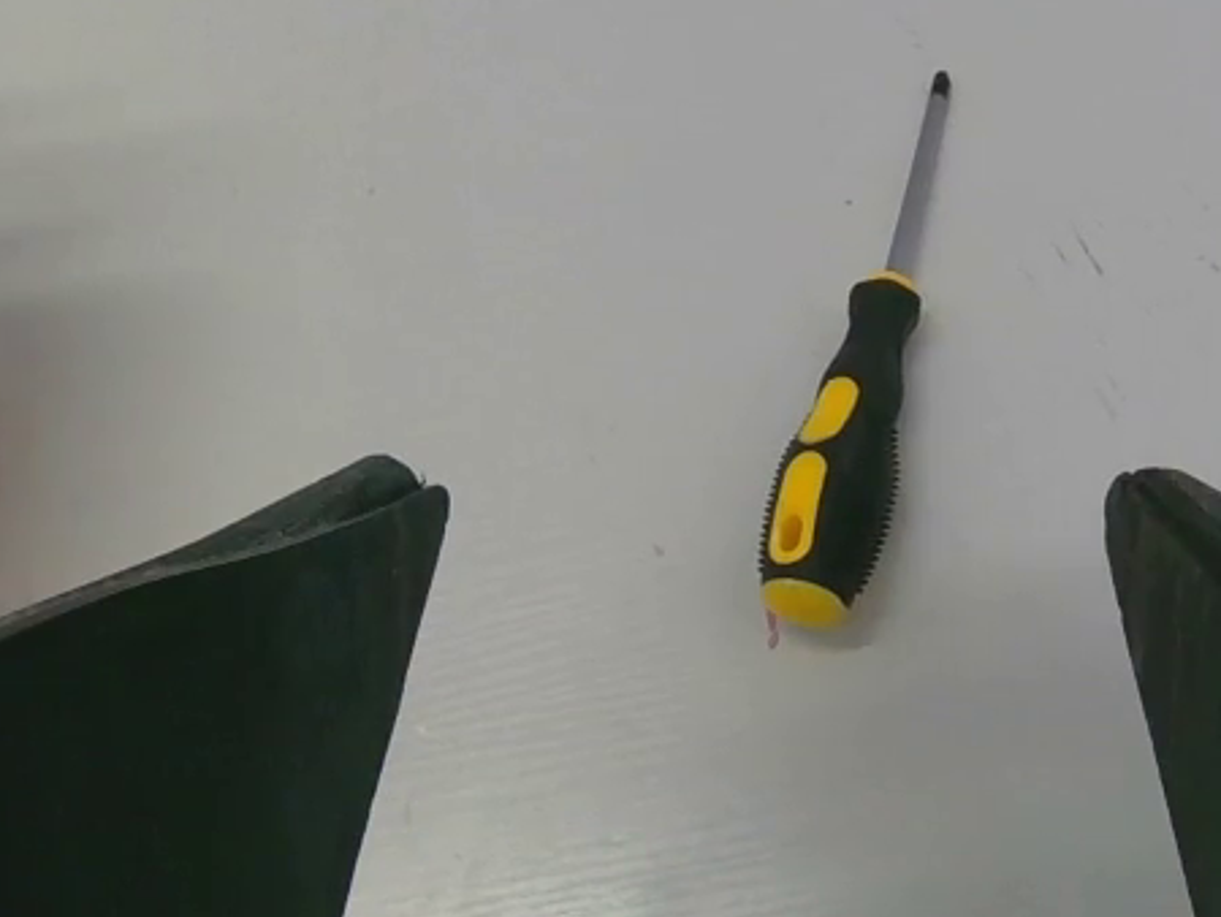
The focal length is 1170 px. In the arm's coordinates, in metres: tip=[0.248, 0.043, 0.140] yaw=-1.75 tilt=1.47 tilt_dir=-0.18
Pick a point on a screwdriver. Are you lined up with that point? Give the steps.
Screwdriver: pixel (845, 440)
Where the gripper would land if it went straight down: (793, 782)
Gap right in the picture: about 0.013 m
Gap up in the picture: about 0.073 m
Picture right, in the arm's axes = (cos(yaw), sin(yaw)) = (cos(-1.75), sin(-1.75)) = (-0.178, -0.984)
Picture up, in the arm's axes = (-sin(yaw), cos(yaw)) = (0.984, -0.178)
Move = gap right * picture right + gap up * picture up = 0.013 * (-0.178, -0.984) + 0.073 * (0.984, -0.178) = (0.070, -0.026) m
New position = tip + move = (0.248, 0.043) + (0.070, -0.026) = (0.318, 0.017) m
Length of the move = sqrt(0.070^2 + (-0.026)^2) = 0.075 m
Lined up (within 0.02 m)? 0.075 >= 0.02, so no
